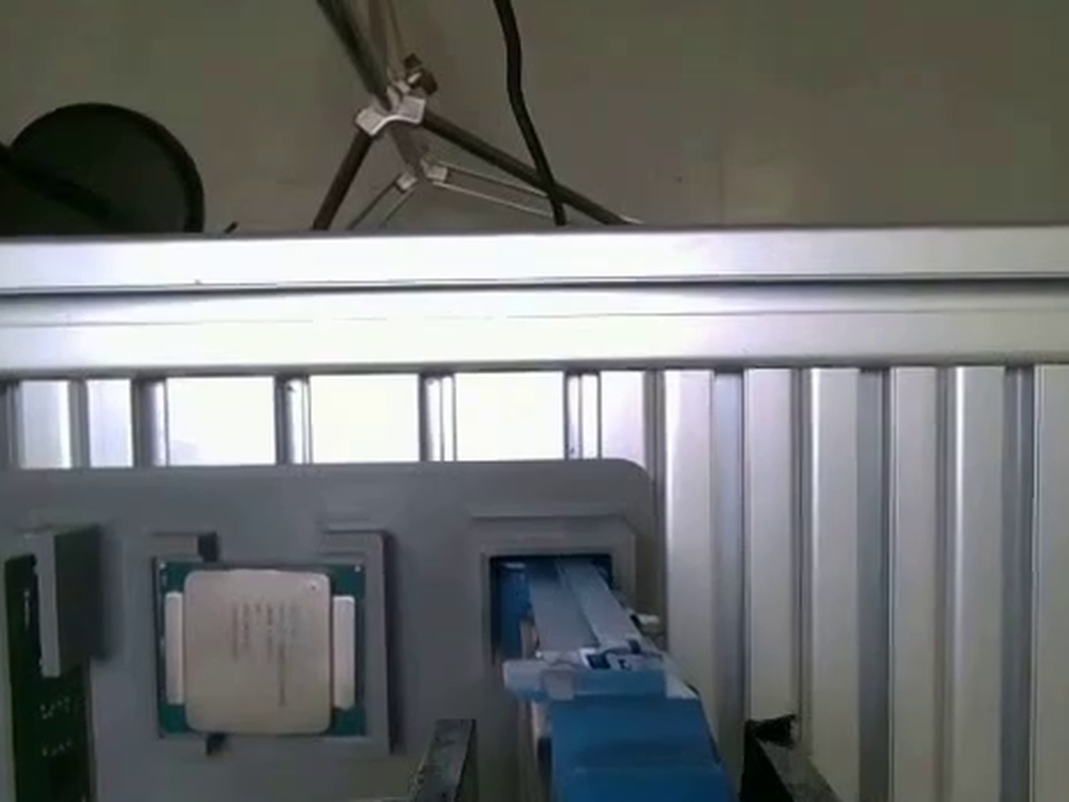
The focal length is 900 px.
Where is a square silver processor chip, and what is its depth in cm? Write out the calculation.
Position in the image: (254, 623)
Endpoints: (258, 570), (258, 734)
Apparent span = 734 − 570 = 164 px
Real span ≈ 4.2 cm
Depth = focal length × real span ÷ apparent span = 900 × 4.2 ÷ 164 = 23.0 cm
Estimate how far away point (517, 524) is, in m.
0.235
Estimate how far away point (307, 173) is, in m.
1.034
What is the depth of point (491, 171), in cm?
99.1
